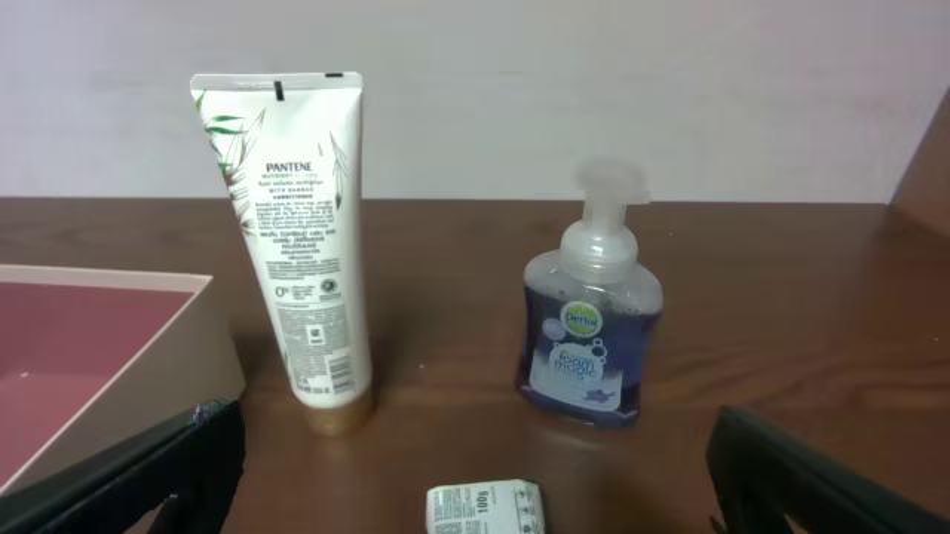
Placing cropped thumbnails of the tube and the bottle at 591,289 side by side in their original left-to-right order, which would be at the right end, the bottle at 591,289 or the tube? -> the bottle
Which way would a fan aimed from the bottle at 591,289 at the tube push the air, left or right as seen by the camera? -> left
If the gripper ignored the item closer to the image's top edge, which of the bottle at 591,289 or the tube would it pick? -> the bottle
